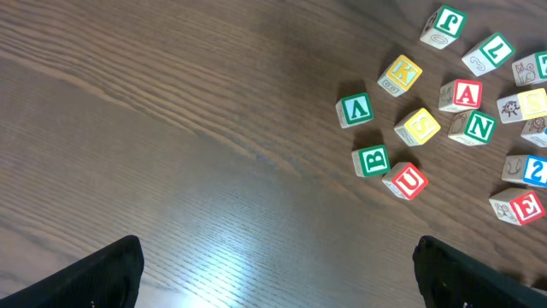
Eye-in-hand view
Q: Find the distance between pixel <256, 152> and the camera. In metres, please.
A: 0.334 metres or so.
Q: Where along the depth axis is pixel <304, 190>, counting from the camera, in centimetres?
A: 33.1 centimetres from the camera.
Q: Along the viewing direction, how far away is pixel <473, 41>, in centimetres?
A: 33.4 centimetres or so.
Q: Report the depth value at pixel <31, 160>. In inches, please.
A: 13.3 inches.
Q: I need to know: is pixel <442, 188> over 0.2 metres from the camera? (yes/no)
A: Yes.
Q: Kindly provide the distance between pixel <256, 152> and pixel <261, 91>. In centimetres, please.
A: About 7.4 centimetres.
